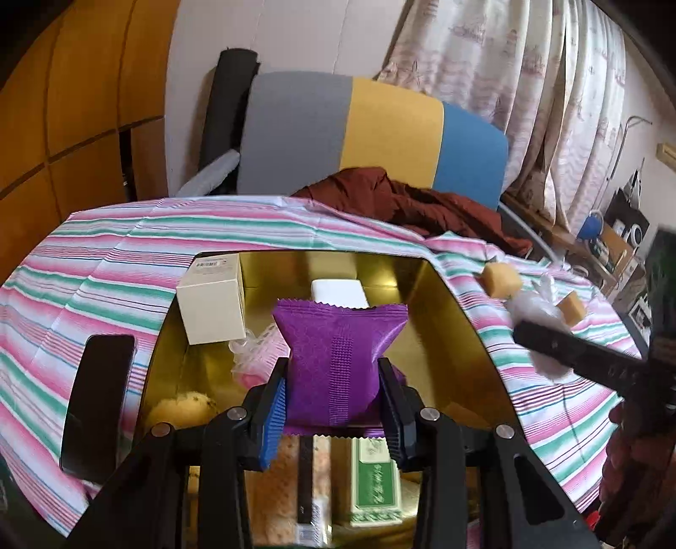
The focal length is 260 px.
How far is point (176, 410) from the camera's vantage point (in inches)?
4.94

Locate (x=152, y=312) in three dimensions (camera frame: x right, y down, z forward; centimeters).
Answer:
(-20.3, 2.0, 24.2)

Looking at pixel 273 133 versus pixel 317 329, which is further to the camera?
pixel 273 133

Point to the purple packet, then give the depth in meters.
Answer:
(336, 363), 0.101 meters

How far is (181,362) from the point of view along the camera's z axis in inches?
7.71

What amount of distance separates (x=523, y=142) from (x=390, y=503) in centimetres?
148.4

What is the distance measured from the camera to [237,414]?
73 mm

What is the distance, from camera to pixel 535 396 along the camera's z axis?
22.1 cm

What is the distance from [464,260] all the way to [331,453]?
1.302ft

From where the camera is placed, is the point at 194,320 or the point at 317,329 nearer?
the point at 317,329

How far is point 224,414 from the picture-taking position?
0.07 meters

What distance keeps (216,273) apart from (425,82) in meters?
1.22

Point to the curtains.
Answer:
(528, 85)

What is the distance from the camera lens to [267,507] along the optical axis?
11.4cm

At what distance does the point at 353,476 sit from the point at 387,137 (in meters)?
0.98

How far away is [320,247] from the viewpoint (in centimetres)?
37.4

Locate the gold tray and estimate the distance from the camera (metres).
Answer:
(465, 334), 0.228 metres

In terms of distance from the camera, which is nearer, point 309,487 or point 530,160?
point 309,487

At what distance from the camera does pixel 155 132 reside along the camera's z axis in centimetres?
81.7

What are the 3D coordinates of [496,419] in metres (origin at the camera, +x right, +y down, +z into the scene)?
(0.140, 0.106, 0.171)
